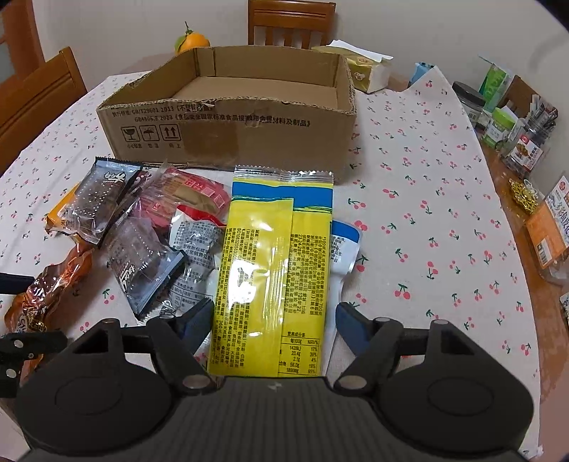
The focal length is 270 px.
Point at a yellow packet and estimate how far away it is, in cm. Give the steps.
Location: (249, 300)
Opposite edges: (219, 271), (286, 278)
Size in the image = √((286 − 219)² + (278 − 271)²) = 67 px
Real size ≈ 3.6 cm
Distance = focal length × real size ÷ size in the image = 270 × 3.6 ÷ 67 = 14.5 cm
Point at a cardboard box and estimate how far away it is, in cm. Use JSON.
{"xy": [224, 108], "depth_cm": 19.4}
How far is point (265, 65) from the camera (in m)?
0.36
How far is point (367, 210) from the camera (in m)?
0.23
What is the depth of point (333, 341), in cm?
15.9
